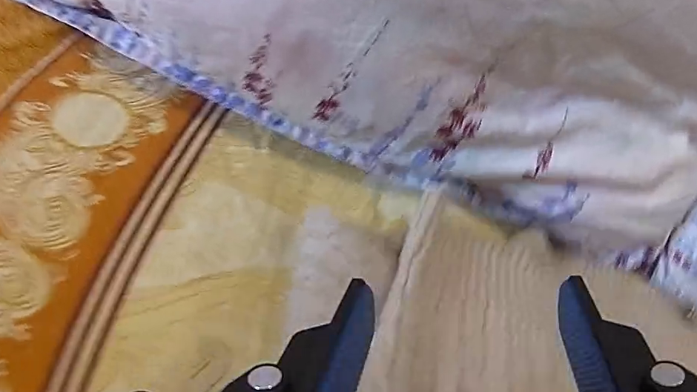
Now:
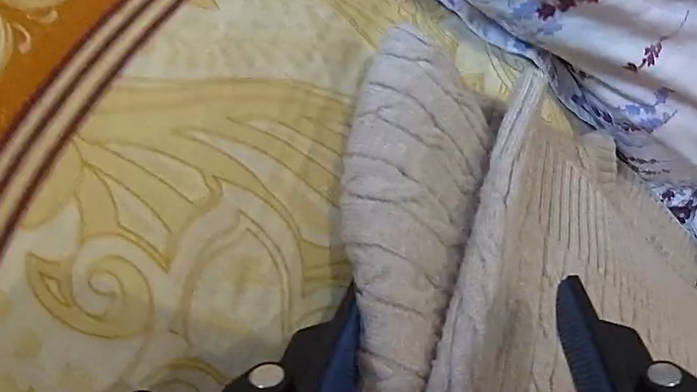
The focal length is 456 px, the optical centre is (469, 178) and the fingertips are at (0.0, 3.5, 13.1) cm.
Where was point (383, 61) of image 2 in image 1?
[307, 240]
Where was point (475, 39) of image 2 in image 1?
[394, 187]
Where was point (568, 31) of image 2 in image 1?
[461, 164]
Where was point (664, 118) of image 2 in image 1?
[579, 204]
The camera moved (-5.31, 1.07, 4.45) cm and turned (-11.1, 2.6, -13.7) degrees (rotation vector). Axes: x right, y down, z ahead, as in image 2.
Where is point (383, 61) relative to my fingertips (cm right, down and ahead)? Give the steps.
Same point in image 1: (307, 240)
Lens distortion: too large to triangulate
Depth ≈ 13.8 cm
Right of the camera ≈ -2.7 cm
Down from the camera ≈ -3.7 cm
Offset = (right, down, depth) - fingertips = (-2.7, -3.7, 13.8) - (0.0, 3.5, 13.1) = (-2.7, -7.2, 0.7) cm
Is that point where the fingertips would close? no
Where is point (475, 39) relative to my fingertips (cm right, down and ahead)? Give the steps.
Same point in image 1: (394, 187)
Lens distortion: small
Corrected for the turn = (394, 187) rotated by (11.1, -2.6, 13.7) degrees = (382, 77)
Parallax in x = 382 - 475 = -93 px
Pixels from centre = 382 - 469 = -87 px
Depth = (focal length × move right - pixels from centre × move ahead) / parallax = (456 × (-5.31) - (-87) × 4.45) / (-93) = (-2421.36 - (-387.15)) / (-93) = -2034.21 / (-93) = 21.9 cm
Right of the camera ≈ 0.3 cm
Down from the camera ≈ -6.9 cm
Offset = (right, down, depth) - fingertips = (0.3, -6.9, 21.9) - (0.0, 3.5, 13.1) = (0.3, -10.4, 8.8) cm
Is that point where the fingertips would close? no
